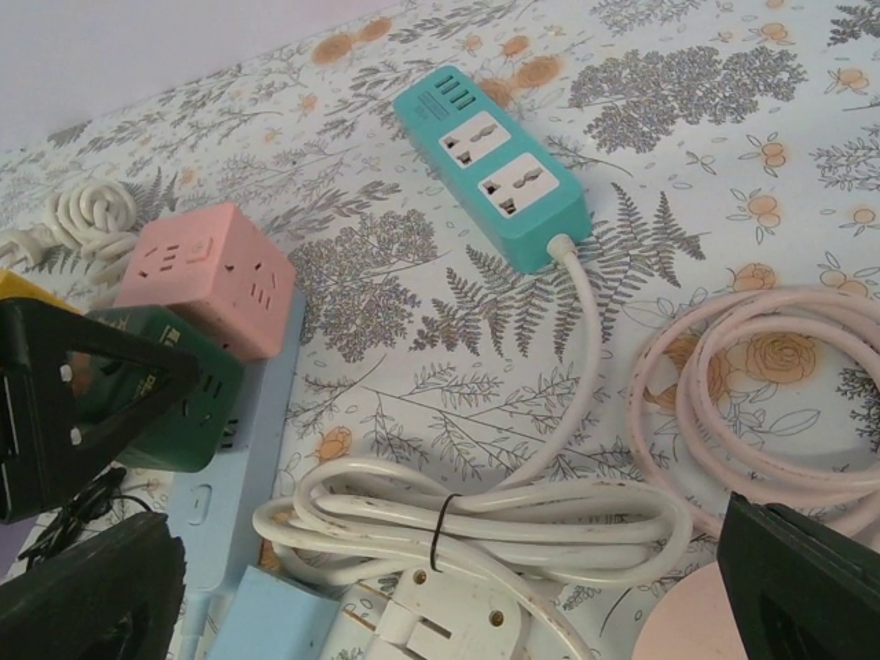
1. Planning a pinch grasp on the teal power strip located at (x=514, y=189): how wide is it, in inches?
Probably around 2.0 in.
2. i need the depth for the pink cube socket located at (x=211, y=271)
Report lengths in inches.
It's roughly 10.7 in from the lens.
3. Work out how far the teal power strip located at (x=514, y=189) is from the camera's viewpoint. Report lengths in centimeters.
Approximately 30.9 cm.
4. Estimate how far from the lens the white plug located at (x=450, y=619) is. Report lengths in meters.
I'd say 0.230 m.
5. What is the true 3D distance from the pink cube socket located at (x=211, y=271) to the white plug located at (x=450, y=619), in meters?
The distance is about 0.184 m.
